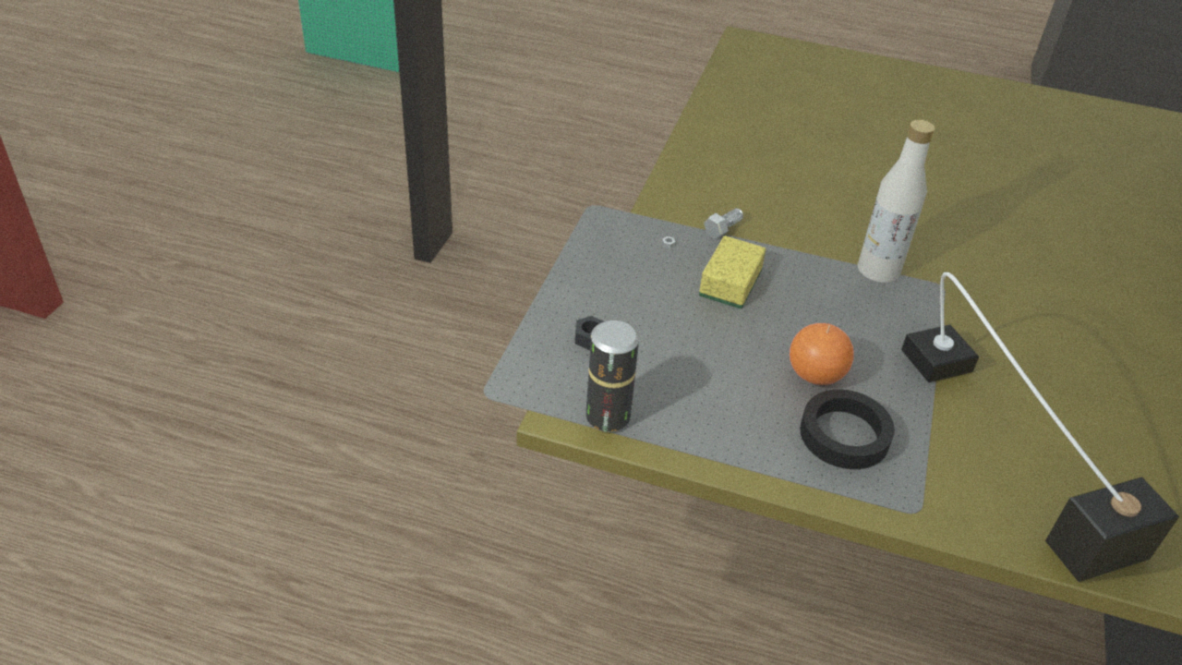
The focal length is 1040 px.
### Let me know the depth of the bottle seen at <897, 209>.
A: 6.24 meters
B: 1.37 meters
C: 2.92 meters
B: 1.37 meters

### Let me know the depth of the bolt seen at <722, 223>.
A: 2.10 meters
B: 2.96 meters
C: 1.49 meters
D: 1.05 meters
C: 1.49 meters

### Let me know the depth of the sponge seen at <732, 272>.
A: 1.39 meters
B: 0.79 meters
A: 1.39 meters

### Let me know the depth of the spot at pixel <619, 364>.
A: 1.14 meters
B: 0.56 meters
A: 1.14 meters

